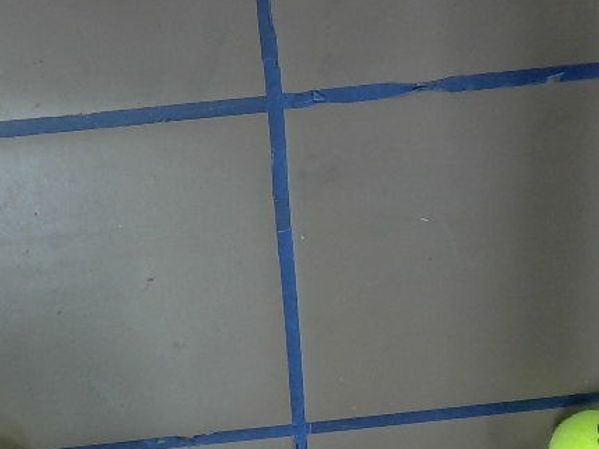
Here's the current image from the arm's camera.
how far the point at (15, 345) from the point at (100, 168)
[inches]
Around 5.5 inches.
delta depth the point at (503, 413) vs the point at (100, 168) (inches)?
Something like 3.1 inches.
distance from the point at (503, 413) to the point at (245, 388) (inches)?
It comes to 7.7 inches.
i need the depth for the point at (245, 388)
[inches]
Maybe 18.0 inches.
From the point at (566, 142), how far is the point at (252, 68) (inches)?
That's roughly 8.3 inches.
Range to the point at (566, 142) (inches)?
The point at (566, 142) sits about 17.0 inches away.
